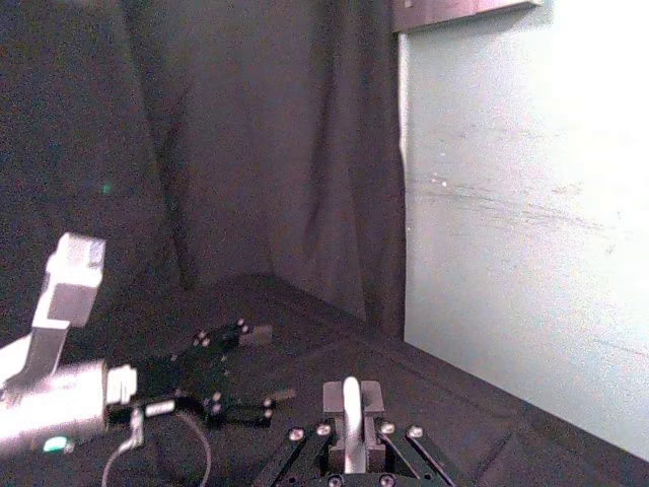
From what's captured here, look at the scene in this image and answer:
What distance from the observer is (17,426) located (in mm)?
280

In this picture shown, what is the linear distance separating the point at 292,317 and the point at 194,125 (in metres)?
0.382

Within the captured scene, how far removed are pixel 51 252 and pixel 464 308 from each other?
0.782 metres

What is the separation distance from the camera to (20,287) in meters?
0.643

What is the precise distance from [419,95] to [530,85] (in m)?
0.220

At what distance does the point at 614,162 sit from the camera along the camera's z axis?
0.587 m

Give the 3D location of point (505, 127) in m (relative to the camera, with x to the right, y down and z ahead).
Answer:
(0.317, -0.205, 0.693)

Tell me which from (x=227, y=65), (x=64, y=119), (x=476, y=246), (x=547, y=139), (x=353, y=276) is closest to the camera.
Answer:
(x=64, y=119)

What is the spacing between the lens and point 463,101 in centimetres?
73.9

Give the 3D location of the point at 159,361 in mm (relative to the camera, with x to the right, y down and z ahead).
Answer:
(-146, 105, 354)

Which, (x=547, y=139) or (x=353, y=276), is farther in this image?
(x=353, y=276)

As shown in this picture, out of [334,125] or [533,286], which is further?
[334,125]

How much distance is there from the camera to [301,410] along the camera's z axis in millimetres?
474

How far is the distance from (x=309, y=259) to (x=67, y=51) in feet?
1.854

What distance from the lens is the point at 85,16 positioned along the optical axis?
0.580 m

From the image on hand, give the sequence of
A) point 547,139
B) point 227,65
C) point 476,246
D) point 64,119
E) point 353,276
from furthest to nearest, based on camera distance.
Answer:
point 353,276 → point 476,246 → point 227,65 → point 547,139 → point 64,119

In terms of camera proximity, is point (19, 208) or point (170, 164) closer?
point (19, 208)

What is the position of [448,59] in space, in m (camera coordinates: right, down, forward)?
(0.233, -0.345, 0.740)

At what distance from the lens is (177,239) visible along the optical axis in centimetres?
75.8

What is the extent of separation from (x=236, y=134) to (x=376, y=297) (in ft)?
1.568

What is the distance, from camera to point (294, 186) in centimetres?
83.2

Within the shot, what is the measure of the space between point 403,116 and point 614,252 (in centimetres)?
45.6

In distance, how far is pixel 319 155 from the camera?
0.825 m
